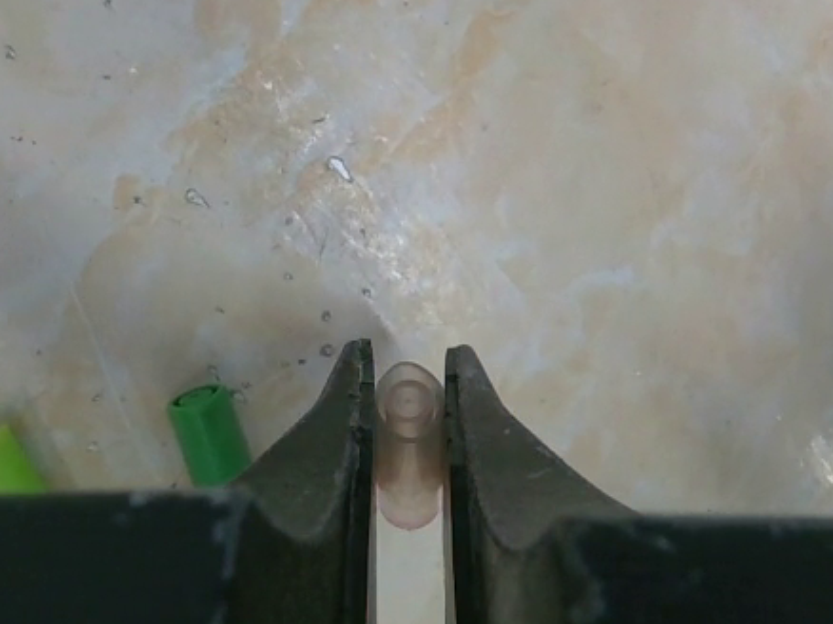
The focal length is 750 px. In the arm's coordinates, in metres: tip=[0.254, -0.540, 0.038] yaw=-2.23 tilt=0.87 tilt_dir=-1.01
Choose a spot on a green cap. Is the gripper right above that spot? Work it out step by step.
Green cap: at (206, 429)
Spot straight below the gripper: (386, 349)
Gap right in the image ≈ -0.041 m
Gap up in the image ≈ -0.011 m
Image right, in the arm's axes = (cos(yaw), sin(yaw)) = (cos(-2.23), sin(-2.23)) = (-0.612, -0.790)
Image up, in the arm's axes = (-sin(yaw), cos(yaw)) = (0.790, -0.612)
Move = gap right · image right + gap up · image up = -0.041 · (-0.612, -0.790) + (-0.011) · (0.790, -0.612) = (0.016, 0.039) m
Goal = tip + move = (0.254, -0.540) + (0.016, 0.039) = (0.270, -0.501) m
Length of the move = √(0.016² + 0.039²) = 0.042 m
Lined up (within 0.02 m)? 0.042 ≥ 0.02, so no
